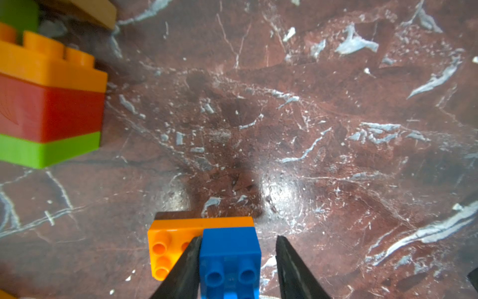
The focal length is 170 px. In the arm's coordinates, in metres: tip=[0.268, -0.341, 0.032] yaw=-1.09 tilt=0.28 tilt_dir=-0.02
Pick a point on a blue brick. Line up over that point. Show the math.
Blue brick: pixel (230, 259)
Spot straight below the gripper: (238, 243)
Error right in the picture ≈ -0.006 m
Error up in the picture ≈ 0.002 m
Picture right, in the arm's axes = (cos(yaw), sin(yaw)) = (cos(-1.09), sin(-1.09)) = (0.462, -0.887)
Picture up, in the arm's axes = (-sin(yaw), cos(yaw)) = (0.887, 0.462)
Move = error right * picture right + error up * picture up = -0.006 * (0.462, -0.887) + 0.002 * (0.887, 0.462) = (-0.001, 0.006) m
New position = tip + move = (0.268, -0.341) + (-0.001, 0.006) = (0.267, -0.335) m
Length of the move = sqrt((-0.001)^2 + 0.006^2) = 0.006 m
Lined up to begin with (within 0.02 m)? 0.006 < 0.02, so yes
